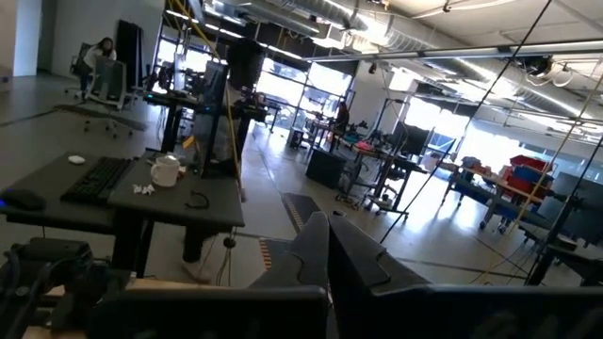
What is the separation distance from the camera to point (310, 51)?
5.610m

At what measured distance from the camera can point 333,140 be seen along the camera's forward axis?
550.1 centimetres

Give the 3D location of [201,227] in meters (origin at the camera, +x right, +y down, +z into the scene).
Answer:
(-0.348, 0.203, 1.092)

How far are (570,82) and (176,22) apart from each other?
598.6 centimetres

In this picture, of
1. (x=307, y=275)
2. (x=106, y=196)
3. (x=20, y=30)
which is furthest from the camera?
(x=20, y=30)

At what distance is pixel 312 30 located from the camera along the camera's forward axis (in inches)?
204.22

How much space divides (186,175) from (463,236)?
4.733 metres

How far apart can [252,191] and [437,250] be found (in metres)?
2.564

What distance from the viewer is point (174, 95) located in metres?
3.509

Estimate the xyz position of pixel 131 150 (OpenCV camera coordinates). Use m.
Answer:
(-2.055, -0.252, 3.743)

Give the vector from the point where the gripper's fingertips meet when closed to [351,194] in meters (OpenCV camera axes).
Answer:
(0.877, 0.376, 4.967)

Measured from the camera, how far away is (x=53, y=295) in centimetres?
73.7

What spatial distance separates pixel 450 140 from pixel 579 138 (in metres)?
1.835

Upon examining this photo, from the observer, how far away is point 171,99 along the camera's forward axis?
345.5 centimetres

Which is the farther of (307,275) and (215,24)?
(215,24)

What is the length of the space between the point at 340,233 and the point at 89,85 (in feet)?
17.430

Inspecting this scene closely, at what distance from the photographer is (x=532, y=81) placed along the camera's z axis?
4.670 metres

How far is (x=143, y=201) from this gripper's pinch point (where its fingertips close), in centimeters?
107.8

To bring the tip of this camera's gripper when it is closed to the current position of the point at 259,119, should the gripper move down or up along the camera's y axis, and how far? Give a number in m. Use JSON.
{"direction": "up", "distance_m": 0.258}

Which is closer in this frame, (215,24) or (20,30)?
(20,30)

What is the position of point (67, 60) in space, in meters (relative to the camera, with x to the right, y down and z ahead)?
(-3.824, -1.822, 5.008)

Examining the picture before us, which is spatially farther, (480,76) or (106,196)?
(480,76)

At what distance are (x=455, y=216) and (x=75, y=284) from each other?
5.893 meters

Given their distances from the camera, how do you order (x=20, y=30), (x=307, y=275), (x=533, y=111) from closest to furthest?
(x=307, y=275) → (x=20, y=30) → (x=533, y=111)

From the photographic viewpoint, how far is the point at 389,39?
4.732m

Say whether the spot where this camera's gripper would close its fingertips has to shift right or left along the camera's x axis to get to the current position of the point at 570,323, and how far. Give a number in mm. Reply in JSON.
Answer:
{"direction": "right", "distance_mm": 22}

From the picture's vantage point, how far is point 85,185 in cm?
110.8
